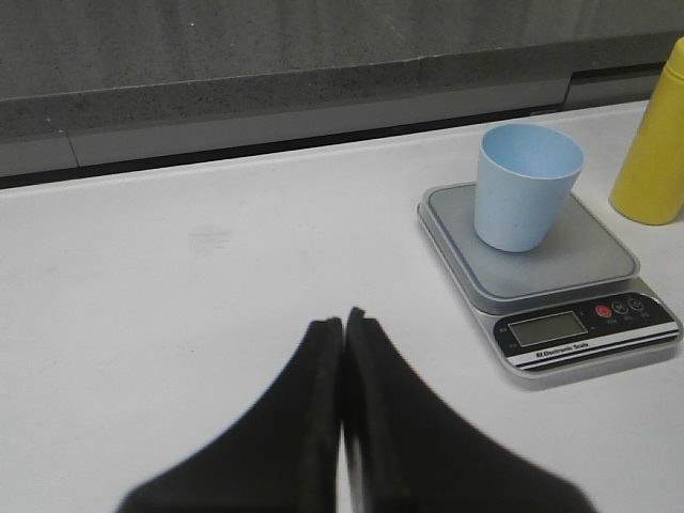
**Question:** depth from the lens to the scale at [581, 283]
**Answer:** Roughly 408 millimeters.

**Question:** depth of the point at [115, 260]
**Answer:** Roughly 467 millimeters.

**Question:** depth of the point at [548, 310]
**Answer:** Roughly 405 millimeters.

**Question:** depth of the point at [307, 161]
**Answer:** Roughly 591 millimeters.

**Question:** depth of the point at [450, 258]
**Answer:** Roughly 442 millimeters.

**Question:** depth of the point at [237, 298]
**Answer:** Roughly 435 millimeters.

